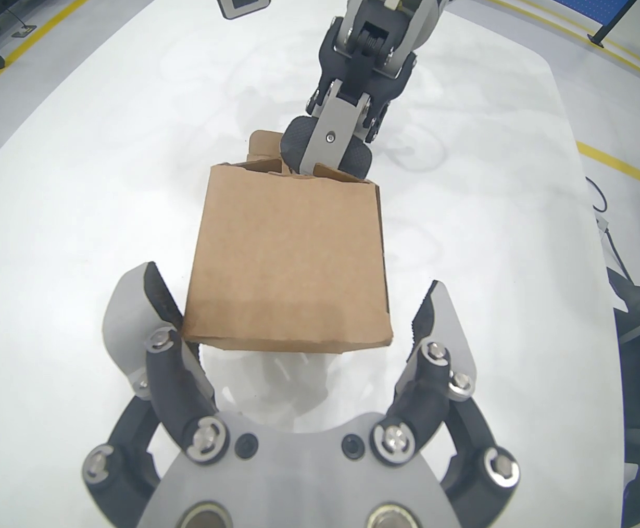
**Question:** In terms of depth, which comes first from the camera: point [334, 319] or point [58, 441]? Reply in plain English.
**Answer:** Between point [334, 319] and point [58, 441], the one that comes first in depth is point [334, 319].

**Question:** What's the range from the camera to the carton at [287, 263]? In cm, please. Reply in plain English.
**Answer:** The distance between the camera and the carton at [287, 263] comes out to 9.8 cm.

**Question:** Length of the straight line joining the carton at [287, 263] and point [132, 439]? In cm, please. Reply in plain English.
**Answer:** The distance separating the carton at [287, 263] and point [132, 439] is roughly 7.5 cm.

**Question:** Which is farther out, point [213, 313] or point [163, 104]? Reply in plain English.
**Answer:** Of point [213, 313] and point [163, 104], the one farther from the camera is point [163, 104].

